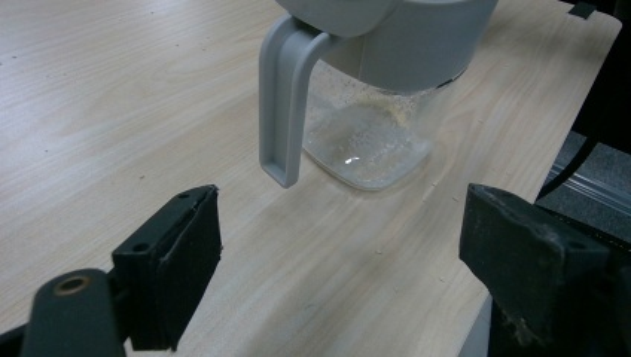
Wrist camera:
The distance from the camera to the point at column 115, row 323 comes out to 5.2 cm.
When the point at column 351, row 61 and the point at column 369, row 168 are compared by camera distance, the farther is the point at column 369, row 168.
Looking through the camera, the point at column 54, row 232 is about 15.3 cm away.
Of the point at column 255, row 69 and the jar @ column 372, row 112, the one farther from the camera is the point at column 255, row 69.
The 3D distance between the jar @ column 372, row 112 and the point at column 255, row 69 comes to 15.3 cm.
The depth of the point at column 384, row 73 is 12.7 cm.
